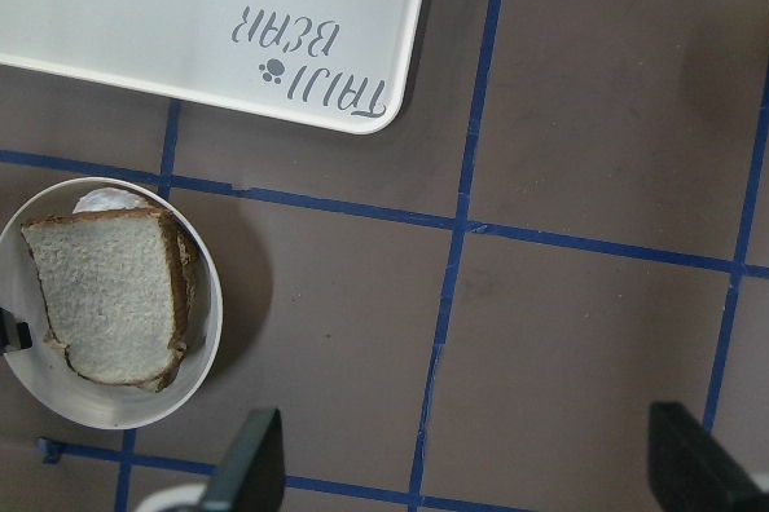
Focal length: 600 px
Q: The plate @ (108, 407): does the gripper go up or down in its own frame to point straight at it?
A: down
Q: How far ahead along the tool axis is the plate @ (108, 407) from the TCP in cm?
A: 31.7 centimeters
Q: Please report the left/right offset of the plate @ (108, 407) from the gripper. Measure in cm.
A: 26.6 centimeters to the left
